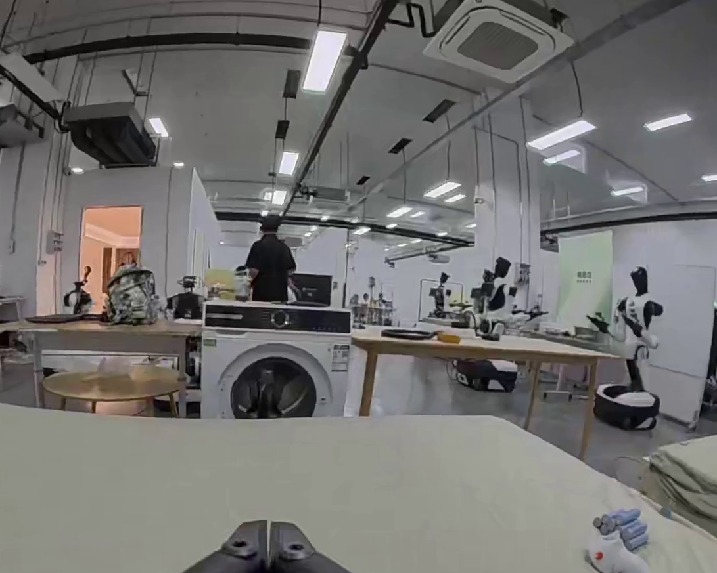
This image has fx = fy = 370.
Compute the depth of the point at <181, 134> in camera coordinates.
about 8.28 m

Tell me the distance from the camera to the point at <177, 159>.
about 8.37 m

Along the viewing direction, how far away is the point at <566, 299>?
about 4.97 m

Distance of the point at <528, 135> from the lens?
about 6.90 m

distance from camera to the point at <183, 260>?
about 5.84 m

